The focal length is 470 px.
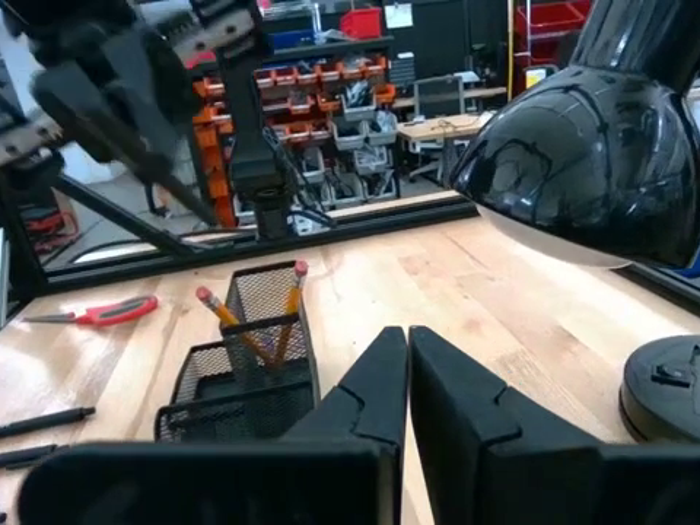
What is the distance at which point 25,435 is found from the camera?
38.1 cm

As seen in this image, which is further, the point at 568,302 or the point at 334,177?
the point at 334,177

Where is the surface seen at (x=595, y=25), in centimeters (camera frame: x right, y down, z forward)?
(11.7, -11.3, 22.0)

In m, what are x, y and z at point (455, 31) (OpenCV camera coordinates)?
(0.799, -1.745, 3.531)

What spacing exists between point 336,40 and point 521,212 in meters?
2.131

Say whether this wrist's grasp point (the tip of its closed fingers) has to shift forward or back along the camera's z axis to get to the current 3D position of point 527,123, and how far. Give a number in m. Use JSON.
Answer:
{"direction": "forward", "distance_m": 0.116}

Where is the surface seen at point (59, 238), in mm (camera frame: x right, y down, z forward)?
(-2184, -180, 3542)

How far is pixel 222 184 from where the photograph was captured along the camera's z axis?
7.924ft

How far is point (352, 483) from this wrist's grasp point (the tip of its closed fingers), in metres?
0.076

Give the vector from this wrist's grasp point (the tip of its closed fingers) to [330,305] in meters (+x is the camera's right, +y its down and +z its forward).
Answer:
(-0.034, 0.029, 0.415)

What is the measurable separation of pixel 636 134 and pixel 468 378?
186mm

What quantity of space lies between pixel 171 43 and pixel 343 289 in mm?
340

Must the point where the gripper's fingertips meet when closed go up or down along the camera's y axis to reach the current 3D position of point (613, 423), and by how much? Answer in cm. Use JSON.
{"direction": "down", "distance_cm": 8.7}

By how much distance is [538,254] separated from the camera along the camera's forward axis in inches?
22.54

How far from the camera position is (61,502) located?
3.5 cm

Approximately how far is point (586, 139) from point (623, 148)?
0.016m

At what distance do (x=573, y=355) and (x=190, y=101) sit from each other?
0.340 meters

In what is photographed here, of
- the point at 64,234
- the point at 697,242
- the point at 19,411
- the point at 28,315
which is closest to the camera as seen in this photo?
the point at 697,242

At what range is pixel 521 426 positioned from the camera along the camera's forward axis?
0.197 ft

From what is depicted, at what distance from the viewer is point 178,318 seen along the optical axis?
54.4 centimetres

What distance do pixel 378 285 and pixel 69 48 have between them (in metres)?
0.384

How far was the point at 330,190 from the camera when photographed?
7.591 ft

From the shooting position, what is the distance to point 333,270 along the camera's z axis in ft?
2.026

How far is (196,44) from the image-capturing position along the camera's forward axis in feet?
0.910

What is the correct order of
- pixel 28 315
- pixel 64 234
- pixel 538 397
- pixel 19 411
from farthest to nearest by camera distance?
pixel 64 234
pixel 28 315
pixel 19 411
pixel 538 397

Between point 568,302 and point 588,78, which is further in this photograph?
point 568,302

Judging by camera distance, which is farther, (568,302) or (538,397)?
(568,302)
